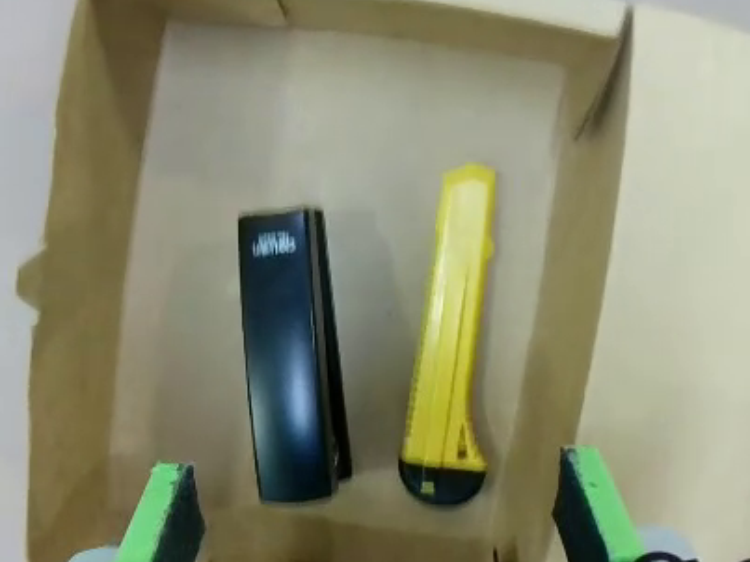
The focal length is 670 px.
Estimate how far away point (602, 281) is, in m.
0.196
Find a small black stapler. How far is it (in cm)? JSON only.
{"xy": [289, 361], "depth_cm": 24.5}
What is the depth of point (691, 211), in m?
0.190
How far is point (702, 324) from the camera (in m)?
0.192
